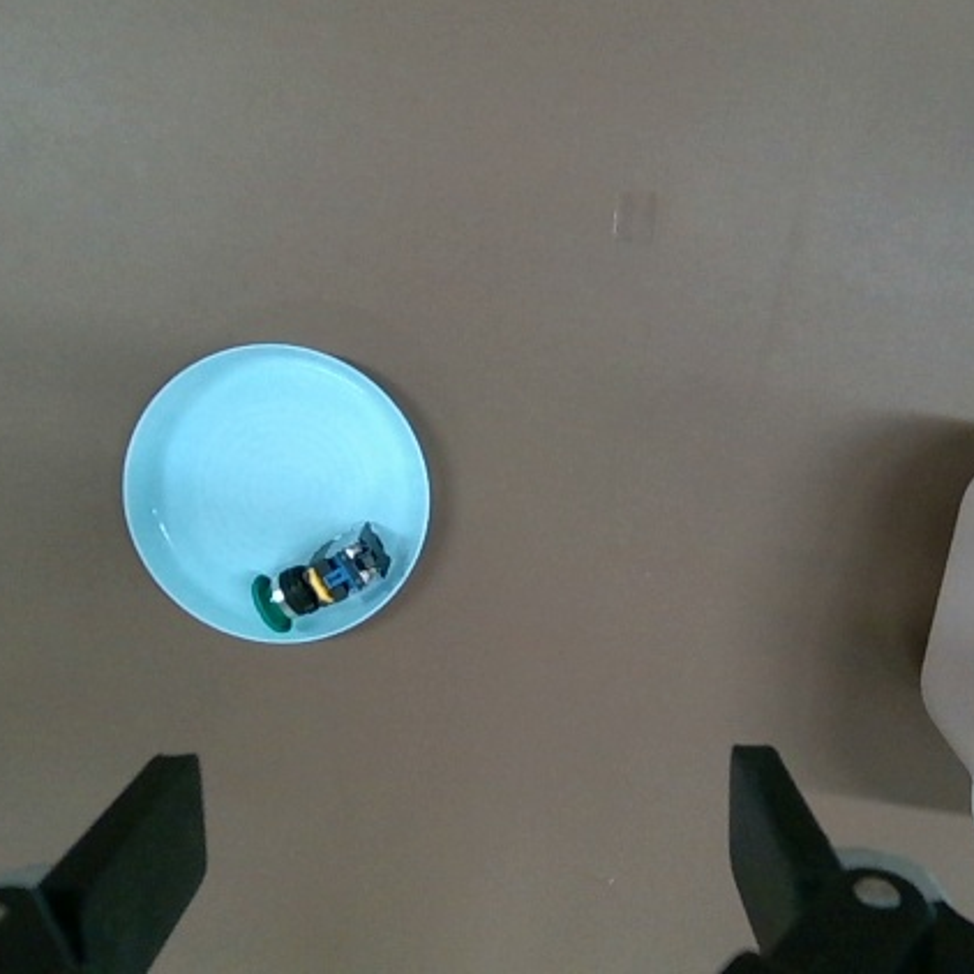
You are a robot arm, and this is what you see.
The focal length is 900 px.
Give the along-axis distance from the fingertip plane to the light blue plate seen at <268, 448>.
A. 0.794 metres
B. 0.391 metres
B
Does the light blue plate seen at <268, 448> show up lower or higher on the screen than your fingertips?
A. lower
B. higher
B
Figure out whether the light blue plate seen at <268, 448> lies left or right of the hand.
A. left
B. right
A
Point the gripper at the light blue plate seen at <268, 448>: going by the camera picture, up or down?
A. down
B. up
B
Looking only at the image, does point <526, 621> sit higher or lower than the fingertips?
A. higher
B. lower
A
